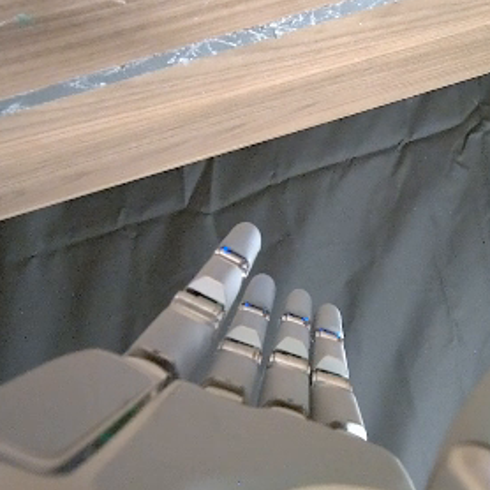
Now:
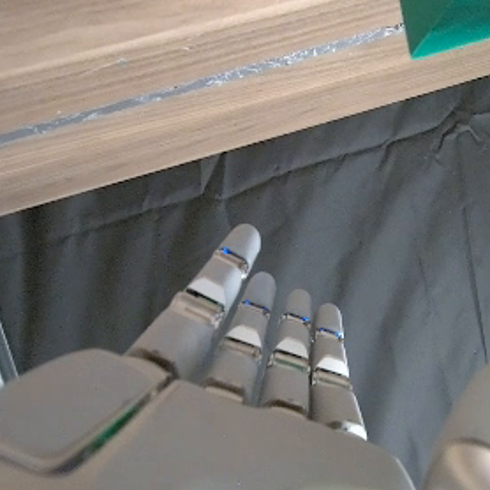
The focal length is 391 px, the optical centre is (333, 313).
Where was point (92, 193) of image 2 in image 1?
[57, 207]
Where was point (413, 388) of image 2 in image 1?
[433, 425]
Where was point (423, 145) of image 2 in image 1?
[444, 146]
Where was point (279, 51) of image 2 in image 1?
[262, 15]
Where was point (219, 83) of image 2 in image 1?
[185, 62]
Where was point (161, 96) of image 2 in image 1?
[106, 79]
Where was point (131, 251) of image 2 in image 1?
[105, 273]
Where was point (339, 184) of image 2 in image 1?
[346, 192]
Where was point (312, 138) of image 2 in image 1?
[315, 139]
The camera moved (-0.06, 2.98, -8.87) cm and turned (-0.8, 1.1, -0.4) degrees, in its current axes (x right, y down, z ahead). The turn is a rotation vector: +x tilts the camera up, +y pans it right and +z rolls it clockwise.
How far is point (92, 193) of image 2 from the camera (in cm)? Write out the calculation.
Same point in image 1: (57, 207)
Lens distortion: small, but non-square pixels can throw off triangulation
Depth ≈ 56.5 cm
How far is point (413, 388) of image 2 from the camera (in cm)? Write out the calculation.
Same point in image 1: (433, 425)
Lens distortion: small, but non-square pixels can throw off triangulation
Depth ≈ 72.1 cm
